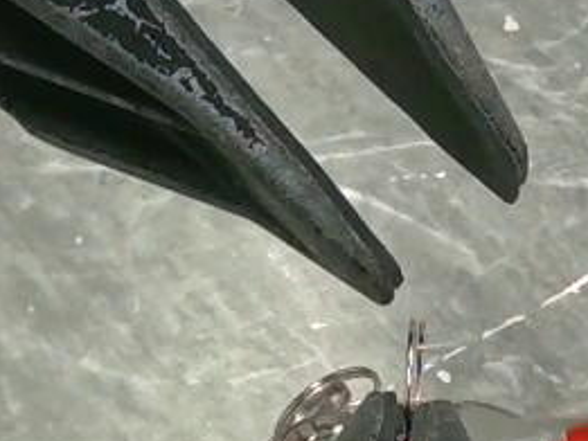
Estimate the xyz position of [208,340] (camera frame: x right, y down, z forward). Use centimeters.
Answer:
(-4.4, 6.4, 47.6)

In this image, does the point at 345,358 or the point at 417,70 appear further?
the point at 345,358

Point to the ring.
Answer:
(314, 419)

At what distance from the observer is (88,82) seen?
0.466 feet

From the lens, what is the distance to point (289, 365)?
473 millimetres

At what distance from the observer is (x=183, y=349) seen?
47.2 centimetres

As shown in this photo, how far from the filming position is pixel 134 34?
121mm

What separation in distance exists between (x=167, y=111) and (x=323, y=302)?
36.4 centimetres

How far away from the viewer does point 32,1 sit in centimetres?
11.9

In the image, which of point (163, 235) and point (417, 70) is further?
point (163, 235)

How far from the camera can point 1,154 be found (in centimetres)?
51.4

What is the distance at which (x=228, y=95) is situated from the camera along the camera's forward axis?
0.126 m

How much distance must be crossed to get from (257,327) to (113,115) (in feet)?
1.107

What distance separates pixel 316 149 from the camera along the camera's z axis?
1.763 ft

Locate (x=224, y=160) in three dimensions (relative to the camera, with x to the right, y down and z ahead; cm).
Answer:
(-1.0, -0.9, 14.0)

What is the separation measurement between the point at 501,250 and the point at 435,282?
0.047 metres

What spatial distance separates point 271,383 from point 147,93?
1.142 ft
